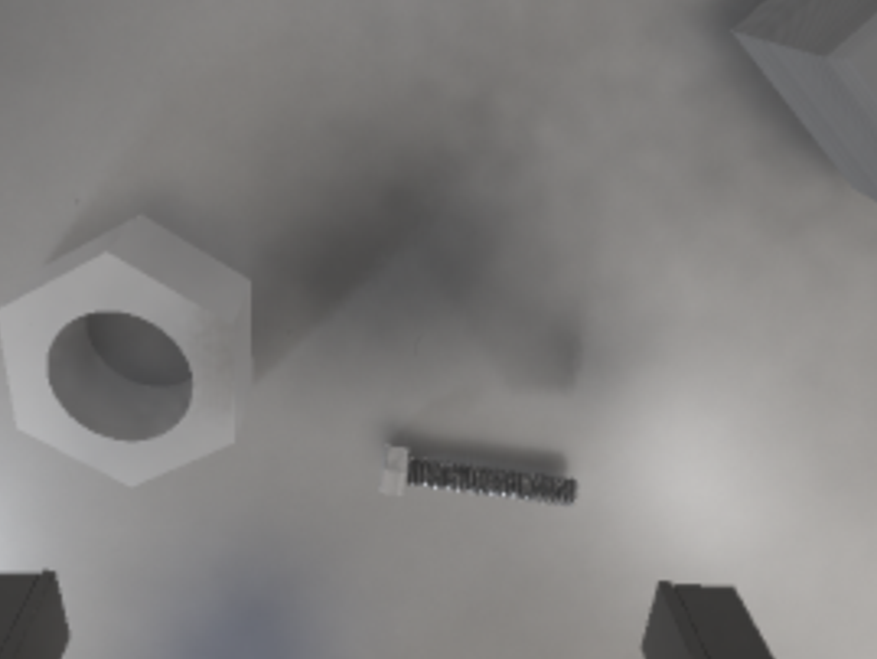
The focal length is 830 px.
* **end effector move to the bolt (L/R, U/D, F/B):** 0.022 meters right, then 0.003 meters up, then 0.033 meters forward
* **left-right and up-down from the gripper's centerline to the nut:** 0.049 meters left, then 0.023 meters up
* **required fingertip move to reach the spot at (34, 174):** 0.056 meters left, then 0.060 meters up, then 0.042 meters forward
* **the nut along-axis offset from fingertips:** 0.032 meters
